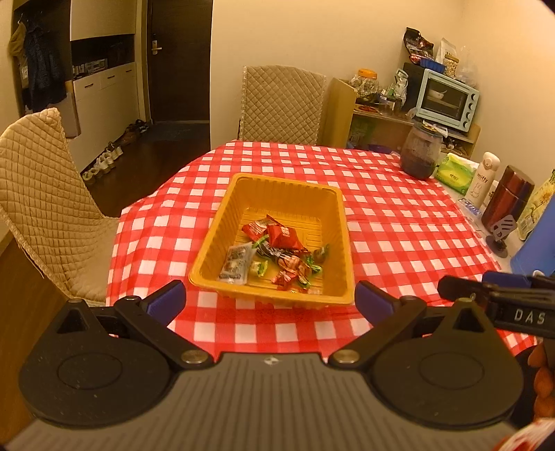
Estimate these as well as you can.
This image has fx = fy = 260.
Question: What are the camera-frame x, y, z coordinates of the red wrapper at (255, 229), in m? The axes are x right, y up, z forward.
Answer: [-0.026, -0.018, 0.449]

Question: With the camera at the origin and axes x right, y up, z forward, what are the coordinates of the green tissue pack in m?
Answer: [0.635, 0.163, 0.710]

Question: quick one: x, y, z of the white bottle from the camera in m? axes x right, y up, z forward.
Answer: [0.642, 0.115, 0.580]

